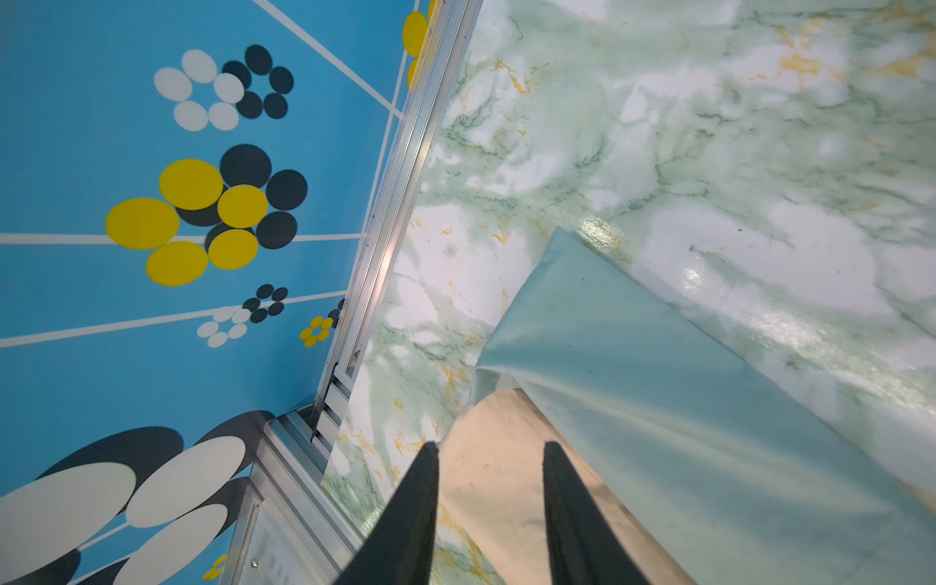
[request] Looking at the image, how far left or right of the fingertips is the beige sleeve at (x=495, y=485), in cm? Use a full sentence.
[reply] To be in line with the beige sleeve at (x=495, y=485), the fingertips should slide 0.6 cm right.
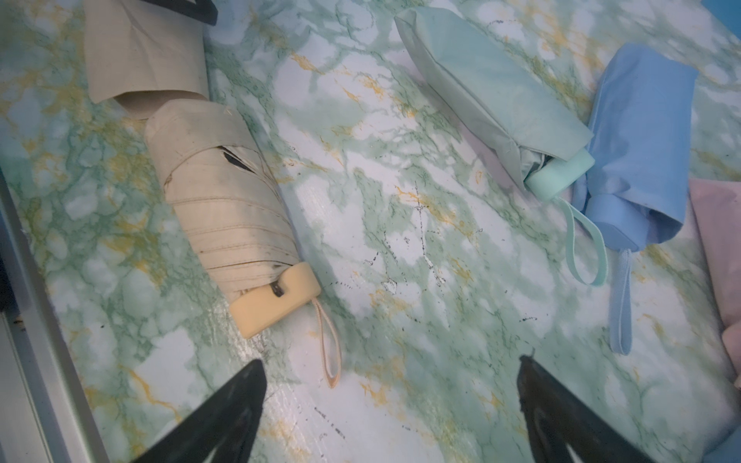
[request] Looking at the image, how far left or right of the fingertips is the empty beige sleeve, in cm? Use a full sentence.
[reply] To be in line with the empty beige sleeve, the fingertips should slide 18.5 cm left.
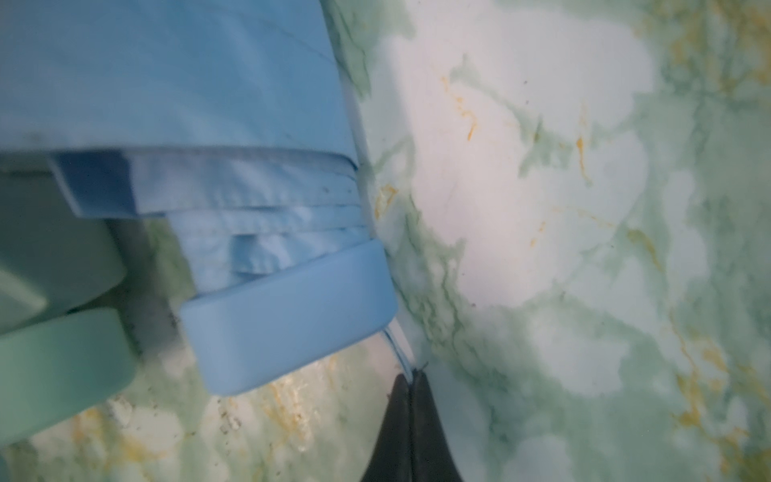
[request] Looking at the image, how far left or right of the fingertips is the blue handle at (x=292, y=318), in cm? Use a full sentence.
[reply] To be in line with the blue handle at (x=292, y=318), the fingertips should slide 2.6 cm left.
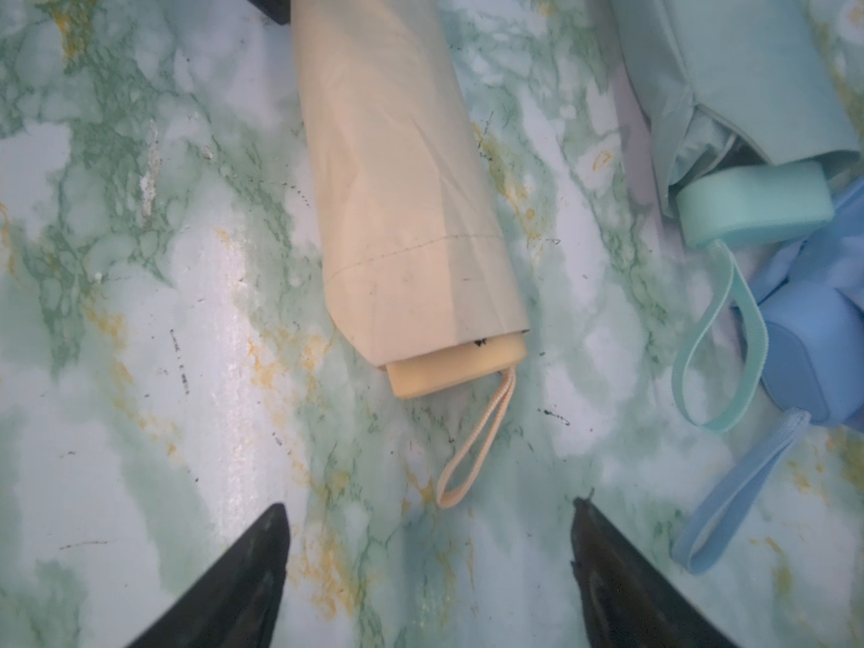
[request] Looking at the image, how far left or right of the fingertips is the beige umbrella handle at (x=455, y=368), in cm? Use a full sentence.
[reply] To be in line with the beige umbrella handle at (x=455, y=368), the fingertips should slide 1.1 cm right.
